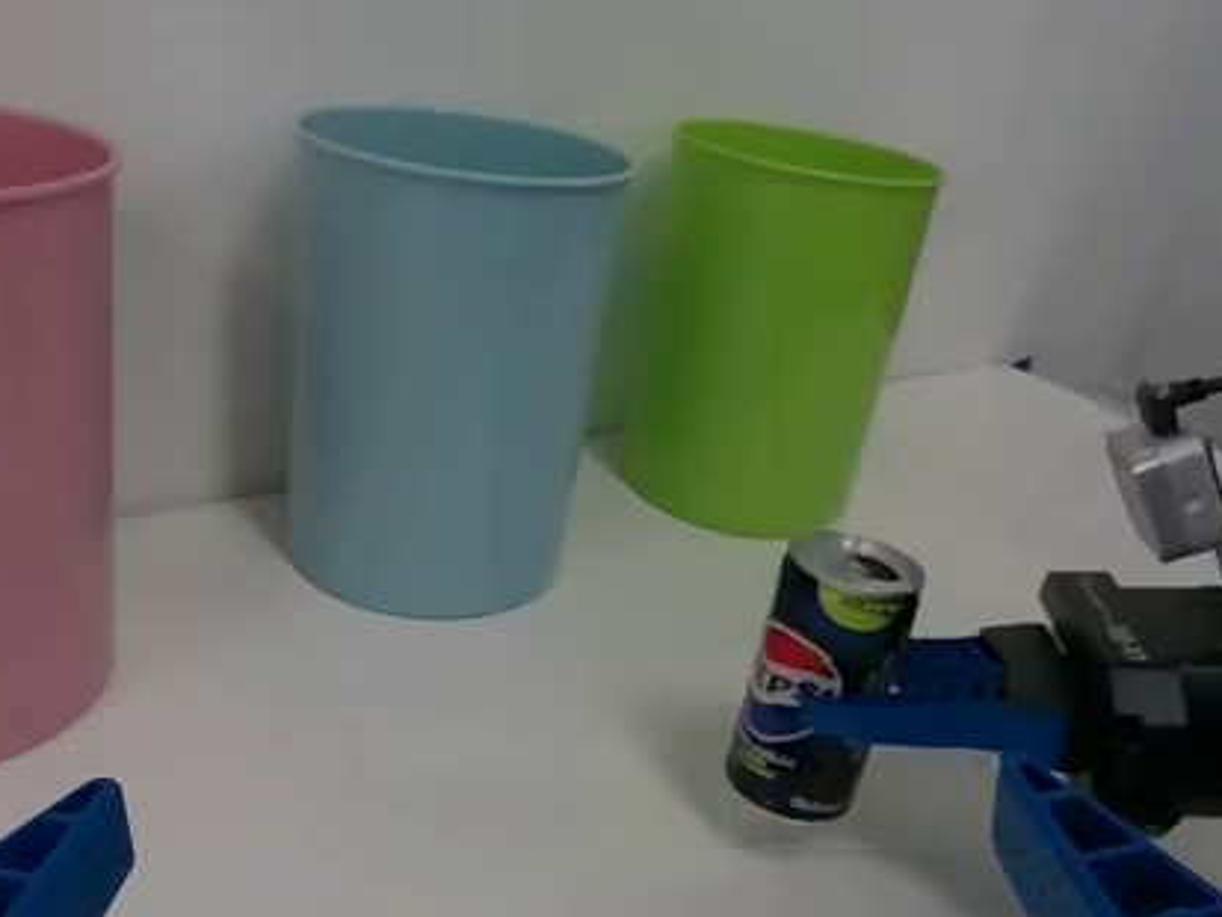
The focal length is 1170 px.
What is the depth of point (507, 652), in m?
0.530
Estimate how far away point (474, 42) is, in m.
0.589
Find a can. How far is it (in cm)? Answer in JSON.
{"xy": [835, 619], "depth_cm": 38.2}
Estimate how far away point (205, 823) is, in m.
0.403
